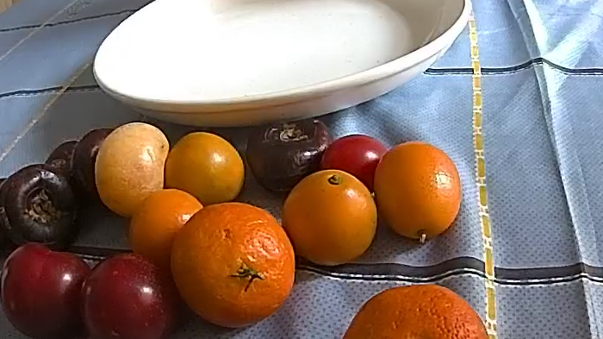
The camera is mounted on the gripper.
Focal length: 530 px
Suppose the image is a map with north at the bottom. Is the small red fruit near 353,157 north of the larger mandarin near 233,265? no
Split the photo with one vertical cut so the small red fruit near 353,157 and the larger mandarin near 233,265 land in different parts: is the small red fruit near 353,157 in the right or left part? right
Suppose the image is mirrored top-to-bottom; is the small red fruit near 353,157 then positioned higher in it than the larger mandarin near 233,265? no
